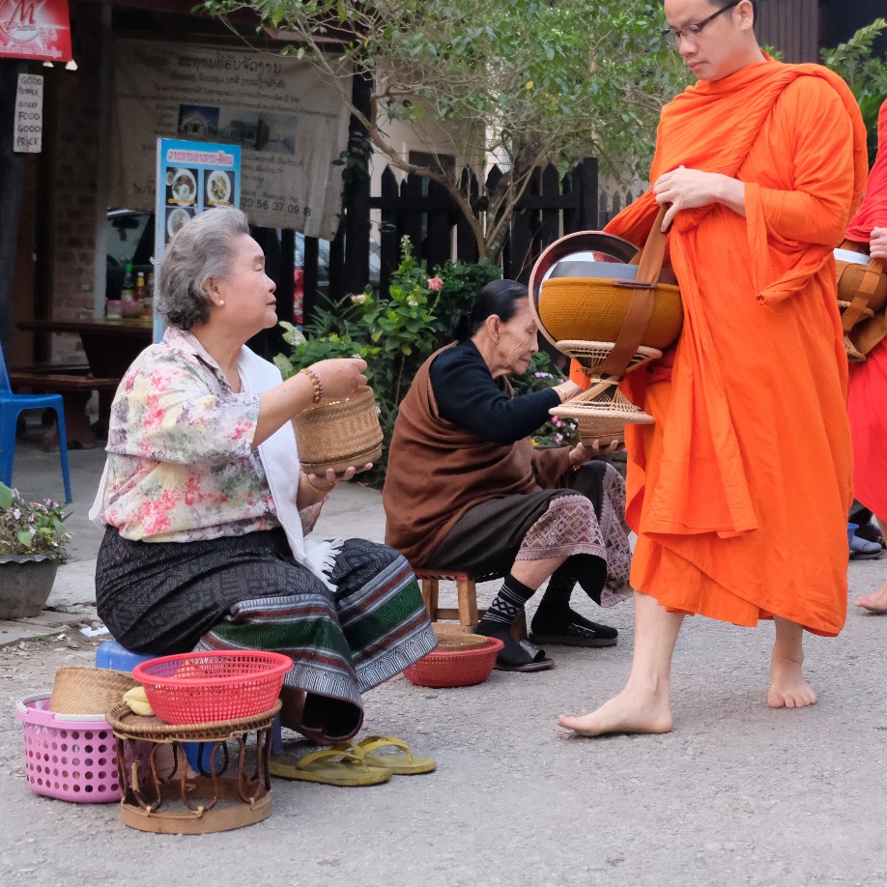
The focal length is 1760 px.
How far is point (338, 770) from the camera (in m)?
3.690
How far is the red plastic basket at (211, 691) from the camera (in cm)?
330.5
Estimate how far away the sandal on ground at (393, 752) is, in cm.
376.8
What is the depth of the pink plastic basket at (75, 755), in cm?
352.7
